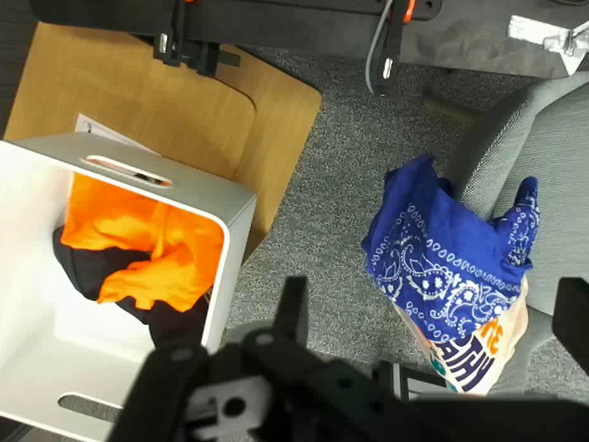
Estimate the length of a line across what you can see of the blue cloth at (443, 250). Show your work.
Real size ≈ 21.6 cm
Opposite edges: (366, 235), (529, 268)
Apparent size = √((529 − 366)² + (268 − 235)²) = 166 px
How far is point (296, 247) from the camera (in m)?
1.426
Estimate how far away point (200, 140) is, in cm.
63.9
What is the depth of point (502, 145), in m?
0.499
